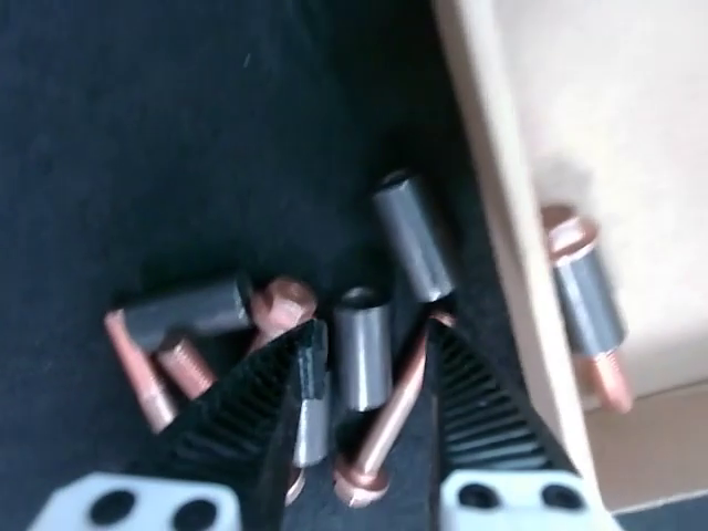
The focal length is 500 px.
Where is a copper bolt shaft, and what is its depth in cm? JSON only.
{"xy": [185, 365], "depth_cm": 14.7}
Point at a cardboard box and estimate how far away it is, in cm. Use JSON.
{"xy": [583, 94], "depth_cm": 13.4}
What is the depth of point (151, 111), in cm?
13.4
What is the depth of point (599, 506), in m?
0.076
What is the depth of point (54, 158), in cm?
13.8
